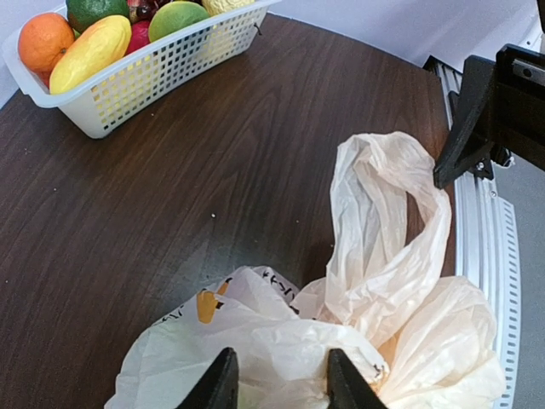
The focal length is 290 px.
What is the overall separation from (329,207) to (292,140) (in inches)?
3.71

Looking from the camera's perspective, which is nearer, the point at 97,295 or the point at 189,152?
the point at 97,295

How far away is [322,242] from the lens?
0.909 ft

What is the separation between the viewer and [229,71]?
0.373 meters

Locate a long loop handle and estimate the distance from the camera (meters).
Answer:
(387, 214), 0.156 meters

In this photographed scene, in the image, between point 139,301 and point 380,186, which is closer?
point 380,186

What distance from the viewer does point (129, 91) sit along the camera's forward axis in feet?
0.849

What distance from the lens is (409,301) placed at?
0.404ft

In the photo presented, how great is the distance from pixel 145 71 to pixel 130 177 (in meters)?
0.114

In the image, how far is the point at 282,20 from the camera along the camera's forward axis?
0.468 m

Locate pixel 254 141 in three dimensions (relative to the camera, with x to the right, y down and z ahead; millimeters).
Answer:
(-29, -81, 319)

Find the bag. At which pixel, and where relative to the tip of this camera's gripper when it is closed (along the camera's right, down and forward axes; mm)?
[281,349], offset (-1, -6, -2)

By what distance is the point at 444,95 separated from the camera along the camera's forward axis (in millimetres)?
450

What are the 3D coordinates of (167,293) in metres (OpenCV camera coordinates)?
(-0.099, 0.070, 0.232)

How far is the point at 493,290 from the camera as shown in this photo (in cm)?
27.9

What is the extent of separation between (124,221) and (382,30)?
22.99 inches

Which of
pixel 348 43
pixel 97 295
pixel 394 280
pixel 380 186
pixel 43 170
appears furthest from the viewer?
pixel 348 43

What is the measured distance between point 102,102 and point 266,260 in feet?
0.745

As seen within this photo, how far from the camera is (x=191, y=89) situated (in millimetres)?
346
